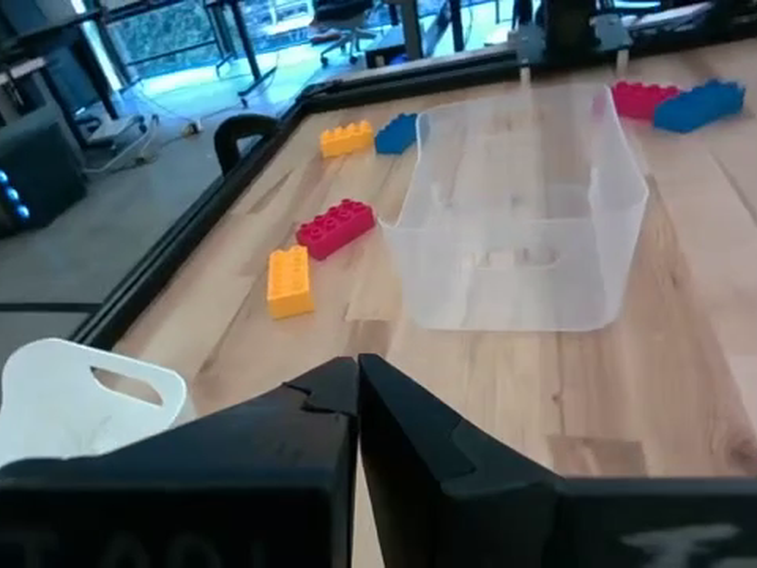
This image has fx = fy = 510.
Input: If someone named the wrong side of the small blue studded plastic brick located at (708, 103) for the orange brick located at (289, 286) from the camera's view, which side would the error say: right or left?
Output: right
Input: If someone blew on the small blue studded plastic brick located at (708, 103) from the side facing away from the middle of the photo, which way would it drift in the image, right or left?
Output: left
